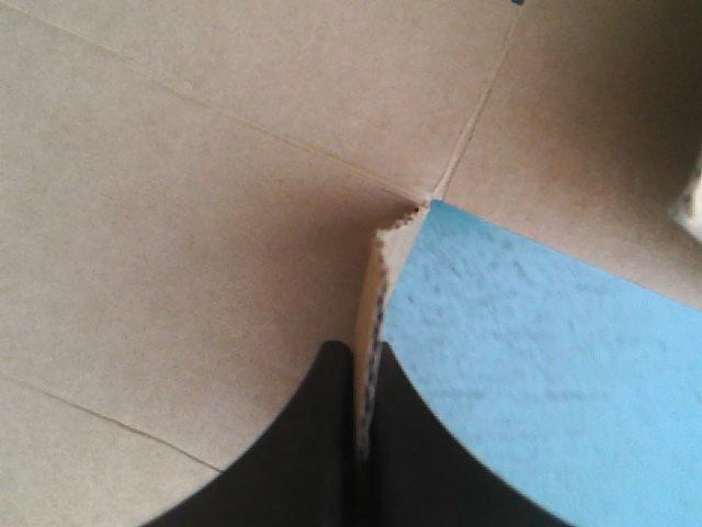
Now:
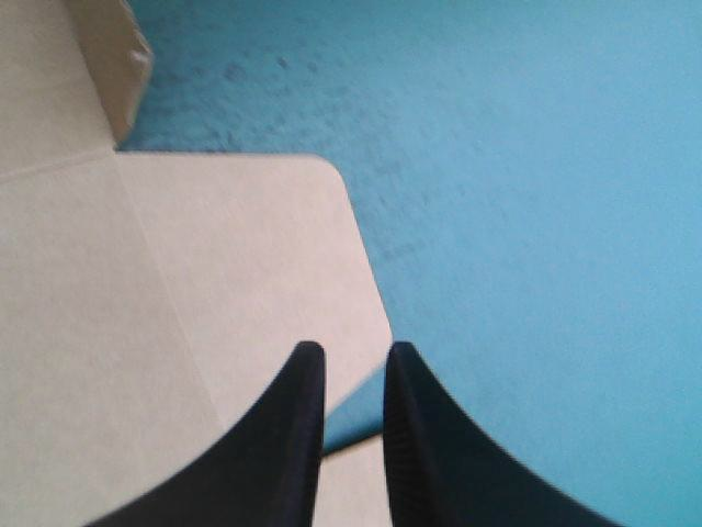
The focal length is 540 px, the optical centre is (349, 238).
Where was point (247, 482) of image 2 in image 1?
on the gripper
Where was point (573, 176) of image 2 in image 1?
out of view
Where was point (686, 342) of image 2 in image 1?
out of view
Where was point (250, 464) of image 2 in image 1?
on the gripper
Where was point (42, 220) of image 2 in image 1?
[214, 203]
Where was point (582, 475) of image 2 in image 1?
out of view
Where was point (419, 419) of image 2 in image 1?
on the gripper
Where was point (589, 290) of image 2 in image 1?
out of view
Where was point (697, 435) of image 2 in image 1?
out of view
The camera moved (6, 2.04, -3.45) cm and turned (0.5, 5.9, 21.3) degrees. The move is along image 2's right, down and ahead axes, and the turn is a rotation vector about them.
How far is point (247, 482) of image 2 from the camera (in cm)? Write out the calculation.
In image 1: it moves with the camera, so can't triangulate
Depth by eye ≈ 6.8 cm
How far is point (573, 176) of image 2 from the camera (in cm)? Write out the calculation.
In image 1: out of view, so can't triangulate
Depth by eye ≈ 33.3 cm
